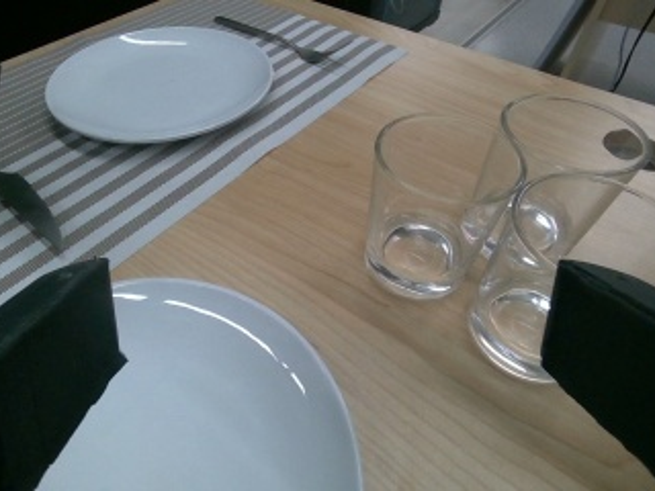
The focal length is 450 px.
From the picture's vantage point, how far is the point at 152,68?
16.68 inches

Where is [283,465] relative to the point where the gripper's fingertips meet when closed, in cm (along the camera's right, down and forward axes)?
(-1.9, 9.2, 8.4)

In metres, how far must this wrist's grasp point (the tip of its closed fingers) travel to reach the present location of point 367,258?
0.168

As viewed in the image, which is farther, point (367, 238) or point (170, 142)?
point (170, 142)

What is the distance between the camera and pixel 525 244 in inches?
7.50

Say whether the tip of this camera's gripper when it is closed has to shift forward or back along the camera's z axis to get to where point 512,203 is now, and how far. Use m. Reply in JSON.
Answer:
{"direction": "forward", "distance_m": 0.094}

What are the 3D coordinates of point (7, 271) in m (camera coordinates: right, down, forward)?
(-0.201, 0.016, 0.263)

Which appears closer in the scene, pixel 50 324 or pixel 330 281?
pixel 50 324

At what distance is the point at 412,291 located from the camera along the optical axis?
0.870 feet

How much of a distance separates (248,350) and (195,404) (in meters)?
0.037

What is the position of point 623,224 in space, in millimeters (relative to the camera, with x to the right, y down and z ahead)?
(142, -10, 226)

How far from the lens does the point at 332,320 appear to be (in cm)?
25.7

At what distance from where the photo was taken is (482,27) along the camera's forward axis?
2.103 meters

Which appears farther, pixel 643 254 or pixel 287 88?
pixel 287 88

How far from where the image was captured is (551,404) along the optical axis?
0.765 ft

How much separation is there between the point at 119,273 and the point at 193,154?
0.123 m

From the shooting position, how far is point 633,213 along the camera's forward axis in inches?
8.71

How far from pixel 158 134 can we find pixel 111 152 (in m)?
0.043

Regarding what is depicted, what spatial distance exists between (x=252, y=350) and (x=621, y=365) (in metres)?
0.177

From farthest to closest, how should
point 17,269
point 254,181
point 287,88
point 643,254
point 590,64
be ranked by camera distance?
point 590,64, point 287,88, point 254,181, point 17,269, point 643,254

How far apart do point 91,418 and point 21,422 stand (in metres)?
0.177

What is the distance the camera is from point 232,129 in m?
0.372

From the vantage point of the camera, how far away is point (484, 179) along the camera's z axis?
255 millimetres

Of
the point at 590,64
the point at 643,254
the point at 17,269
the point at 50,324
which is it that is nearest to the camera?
the point at 50,324

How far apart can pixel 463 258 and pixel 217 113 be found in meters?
0.241

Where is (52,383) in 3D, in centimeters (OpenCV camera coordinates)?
(-4.1, 2.1, 6.3)

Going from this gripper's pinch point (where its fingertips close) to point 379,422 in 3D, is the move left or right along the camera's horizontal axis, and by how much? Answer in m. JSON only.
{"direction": "right", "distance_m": 0.026}
